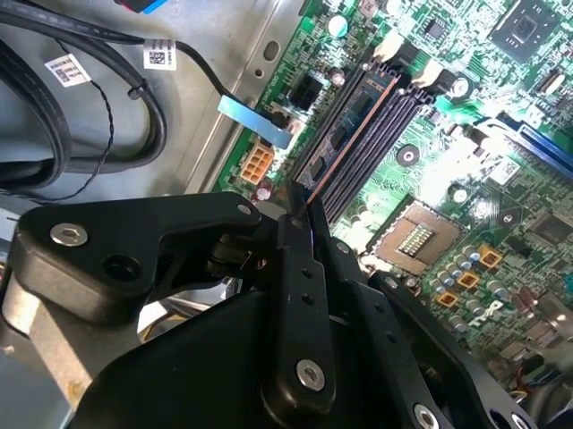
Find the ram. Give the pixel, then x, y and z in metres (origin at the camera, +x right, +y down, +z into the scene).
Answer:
(349, 134), at (0.031, -0.039, 0.172)

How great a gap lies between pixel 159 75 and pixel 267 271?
125 millimetres

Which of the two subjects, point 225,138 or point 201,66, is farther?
point 225,138

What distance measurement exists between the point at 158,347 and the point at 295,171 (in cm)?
12.9

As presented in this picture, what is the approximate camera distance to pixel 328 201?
0.620 feet

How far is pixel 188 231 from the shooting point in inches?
3.55

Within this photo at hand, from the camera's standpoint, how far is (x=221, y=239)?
0.348 feet

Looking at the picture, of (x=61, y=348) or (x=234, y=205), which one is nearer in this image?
(x=61, y=348)

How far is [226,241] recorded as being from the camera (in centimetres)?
10.7

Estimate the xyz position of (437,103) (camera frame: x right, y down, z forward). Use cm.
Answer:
(7.4, -5.4, 17.1)

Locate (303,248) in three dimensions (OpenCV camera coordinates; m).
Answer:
(0.006, 0.011, 0.112)

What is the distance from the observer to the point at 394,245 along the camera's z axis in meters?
0.209

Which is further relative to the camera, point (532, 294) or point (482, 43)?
point (532, 294)

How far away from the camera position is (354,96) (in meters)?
0.163

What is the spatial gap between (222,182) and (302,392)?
14.3 cm

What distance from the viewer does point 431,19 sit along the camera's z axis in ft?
0.502

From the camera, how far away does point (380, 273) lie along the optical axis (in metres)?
0.119

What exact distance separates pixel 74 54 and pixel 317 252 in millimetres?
146
